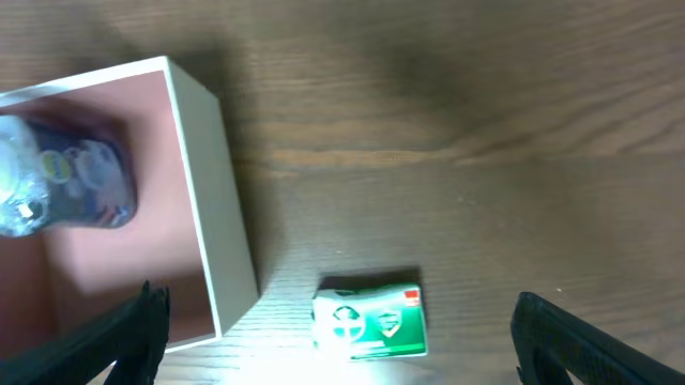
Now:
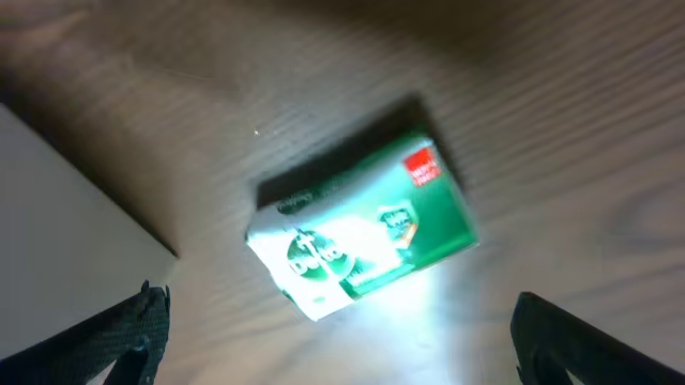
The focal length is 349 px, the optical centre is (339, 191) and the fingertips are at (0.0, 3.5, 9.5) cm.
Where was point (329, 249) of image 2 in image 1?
[353, 321]
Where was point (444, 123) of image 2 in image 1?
[427, 286]
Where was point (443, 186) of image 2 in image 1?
[418, 312]
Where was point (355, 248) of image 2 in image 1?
[366, 326]
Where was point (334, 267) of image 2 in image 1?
[351, 332]
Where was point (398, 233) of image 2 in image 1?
[388, 327]
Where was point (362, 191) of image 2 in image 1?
[380, 298]
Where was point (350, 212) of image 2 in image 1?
[371, 305]
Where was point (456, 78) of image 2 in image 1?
[439, 267]
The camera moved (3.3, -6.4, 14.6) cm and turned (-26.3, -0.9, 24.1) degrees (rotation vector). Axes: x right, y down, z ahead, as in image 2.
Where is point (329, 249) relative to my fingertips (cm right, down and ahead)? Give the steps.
Match in image 1: (353, 321)
Lens distortion: small
With the camera's turn undone = (353, 321) rotated by (26.3, 0.9, -24.1) degrees = (374, 143)
Parallax in y = 143 - 249 = -106 px
Pixels from centre = 143 - 191 = -48 px
Depth = (focal length · move down - pixels from centre · move ahead) / parallax = (349 · (-6.4) - (-48) · 14.6) / (-106) = (-2233.6 - (-700.8)) / (-106) = -1532.8 / (-106) = 14.5 cm
Right of the camera = (x - centre x) · depth / focal length = (329 - 339) · 14.5 / 349 = -0.4 cm
Down from the camera = (y - centre y) · depth / focal length = (249 - 191) · 14.5 / 349 = 2.4 cm
Offset = (right, down, depth) - fingertips = (-0.4, 2.4, 14.5) - (0.0, 3.5, 9.5) = (-0.4, -1.1, 5.0) cm
Between the fingers? no
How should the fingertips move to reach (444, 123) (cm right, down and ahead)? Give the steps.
Match in image 1: (427, 286)
Lens distortion: small
With the camera's turn undone = (427, 286) rotated by (26.3, 0.9, -24.1) degrees = (431, 81)
Parallax in y = 81 - 123 = -42 px
Pixels from centre = 81 - 191 = -110 px
Depth = (focal length · move down - pixels from centre · move ahead) / parallax = (349 · (-6.4) - (-110) · 14.6) / (-42) = (-2233.6 - (-1606)) / (-42) = -627.6 / (-42) = 14.9 cm
Right of the camera = (x - centre x) · depth / focal length = (444 - 339) · 14.9 / 349 = 4.5 cm
Down from the camera = (y - centre y) · depth / focal length = (123 - 191) · 14.9 / 349 = -2.9 cm
Offset = (right, down, depth) - fingertips = (4.5, -2.9, 14.9) - (0.0, 3.5, 9.5) = (4.5, -6.4, 5.4) cm
Between the fingers? no
